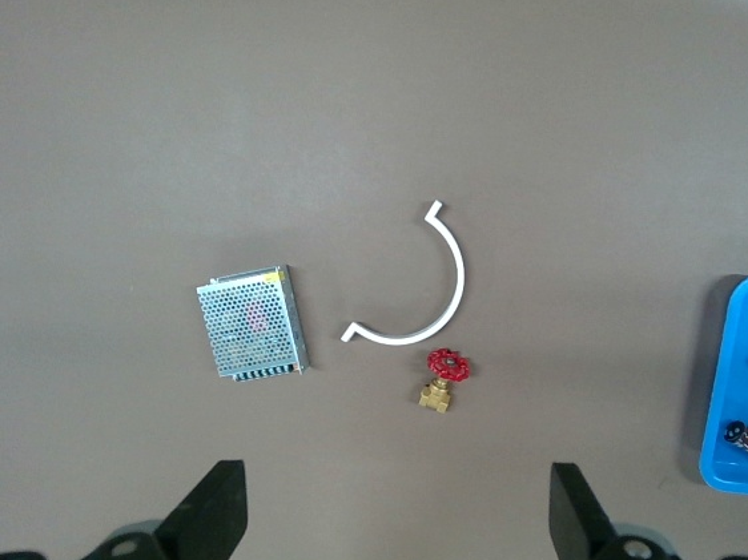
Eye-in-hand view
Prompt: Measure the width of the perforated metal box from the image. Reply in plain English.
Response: About 10.6 centimeters.

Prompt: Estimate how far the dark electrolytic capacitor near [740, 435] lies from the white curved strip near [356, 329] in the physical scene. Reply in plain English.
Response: The distance is about 46.8 centimeters.

